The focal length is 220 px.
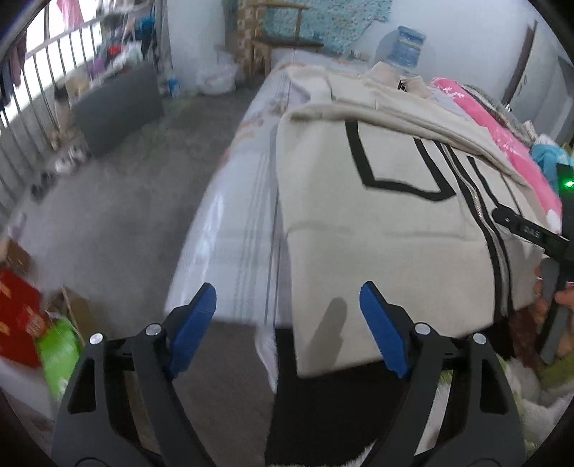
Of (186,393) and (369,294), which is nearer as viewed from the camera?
(369,294)

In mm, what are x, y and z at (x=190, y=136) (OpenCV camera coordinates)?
(-508, -475, 992)

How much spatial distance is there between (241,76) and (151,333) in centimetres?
182.8

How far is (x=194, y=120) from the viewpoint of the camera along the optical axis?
1086mm

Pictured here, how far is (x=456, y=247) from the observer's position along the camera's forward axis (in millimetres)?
153

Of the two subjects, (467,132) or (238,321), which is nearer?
(238,321)

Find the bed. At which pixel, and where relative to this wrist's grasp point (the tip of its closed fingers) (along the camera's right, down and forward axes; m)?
(233,215), offset (-0.041, -0.045, 0.033)

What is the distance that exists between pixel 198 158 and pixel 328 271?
93.7 centimetres

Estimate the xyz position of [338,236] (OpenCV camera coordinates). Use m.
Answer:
(0.036, 0.006, 0.154)

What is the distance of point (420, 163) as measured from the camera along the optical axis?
223 millimetres

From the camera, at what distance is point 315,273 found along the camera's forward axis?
0.448ft

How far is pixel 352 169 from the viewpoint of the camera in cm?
19.7

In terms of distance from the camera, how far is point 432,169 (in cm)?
22.0

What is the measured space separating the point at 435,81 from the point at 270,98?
0.917m

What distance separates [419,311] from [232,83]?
5.490 ft

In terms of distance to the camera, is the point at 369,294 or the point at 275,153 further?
the point at 275,153

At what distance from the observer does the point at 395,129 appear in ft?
0.862

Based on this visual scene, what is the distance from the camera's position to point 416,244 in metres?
0.154
